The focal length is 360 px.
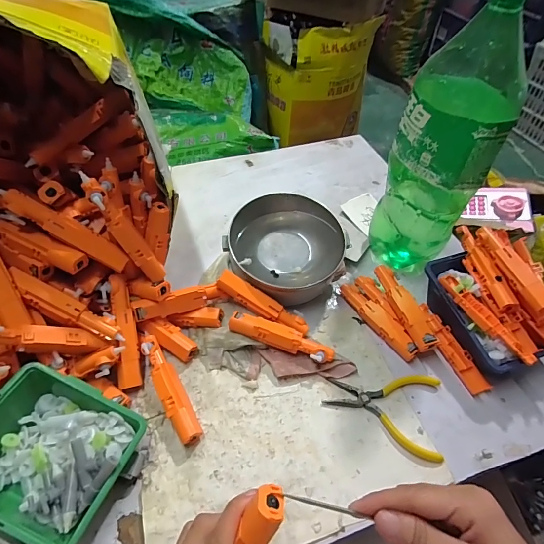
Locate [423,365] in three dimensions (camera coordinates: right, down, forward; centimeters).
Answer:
(17.4, 10.7, 41.7)

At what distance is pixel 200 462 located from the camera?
342 millimetres

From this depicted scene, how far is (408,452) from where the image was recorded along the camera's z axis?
1.159 feet

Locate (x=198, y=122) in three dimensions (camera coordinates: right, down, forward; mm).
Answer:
(-149, -303, 733)

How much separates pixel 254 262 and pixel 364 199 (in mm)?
239

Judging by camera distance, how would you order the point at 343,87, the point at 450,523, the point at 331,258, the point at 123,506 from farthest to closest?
the point at 343,87
the point at 331,258
the point at 123,506
the point at 450,523

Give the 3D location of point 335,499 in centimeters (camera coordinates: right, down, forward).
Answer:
(5.7, 20.4, 32.4)

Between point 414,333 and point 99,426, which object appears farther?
point 414,333

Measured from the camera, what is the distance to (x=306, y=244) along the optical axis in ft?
1.585

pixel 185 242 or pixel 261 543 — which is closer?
pixel 261 543

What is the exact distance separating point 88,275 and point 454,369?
415 millimetres

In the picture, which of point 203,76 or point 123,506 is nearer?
point 123,506

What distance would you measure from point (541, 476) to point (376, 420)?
678 millimetres

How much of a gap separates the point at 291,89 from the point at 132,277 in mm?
848

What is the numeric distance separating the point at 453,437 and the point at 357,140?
21.54 inches

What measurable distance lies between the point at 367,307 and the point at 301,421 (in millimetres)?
157

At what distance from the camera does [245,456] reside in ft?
1.138

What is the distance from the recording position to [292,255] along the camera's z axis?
0.475 meters

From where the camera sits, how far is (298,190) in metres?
0.619

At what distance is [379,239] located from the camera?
50.1 cm

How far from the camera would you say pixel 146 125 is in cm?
32.1

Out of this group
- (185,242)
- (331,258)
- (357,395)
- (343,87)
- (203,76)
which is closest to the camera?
(357,395)

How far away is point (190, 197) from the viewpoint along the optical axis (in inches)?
23.49
